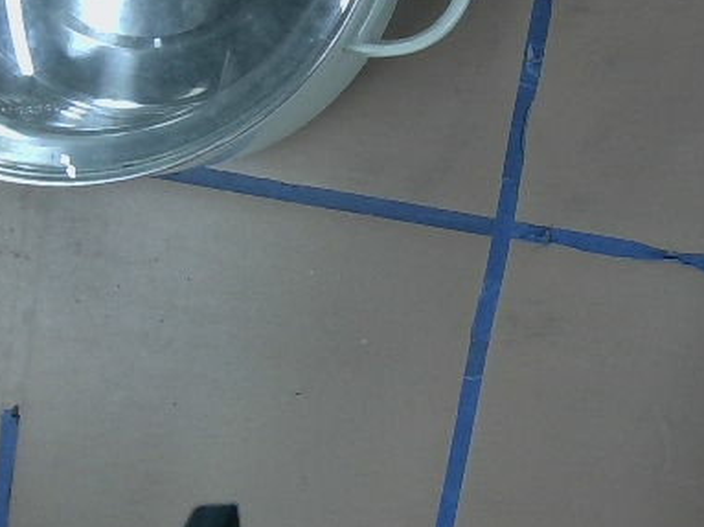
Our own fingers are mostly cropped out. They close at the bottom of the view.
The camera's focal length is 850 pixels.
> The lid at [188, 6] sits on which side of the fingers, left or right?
left
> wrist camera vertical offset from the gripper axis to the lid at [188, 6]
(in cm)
up 12.2
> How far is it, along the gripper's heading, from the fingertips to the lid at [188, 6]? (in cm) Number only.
22.4
